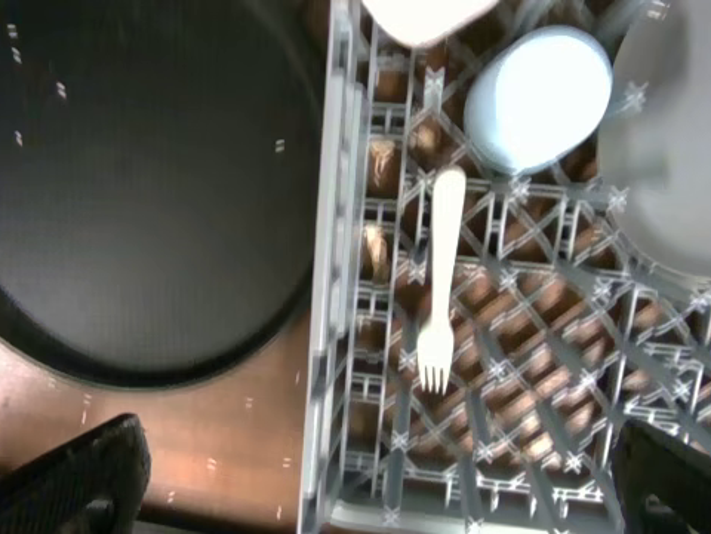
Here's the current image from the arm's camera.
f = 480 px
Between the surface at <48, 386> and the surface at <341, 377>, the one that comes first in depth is the surface at <341, 377>.
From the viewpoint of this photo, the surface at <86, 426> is seventeen inches away.
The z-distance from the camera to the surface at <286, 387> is sixteen inches.
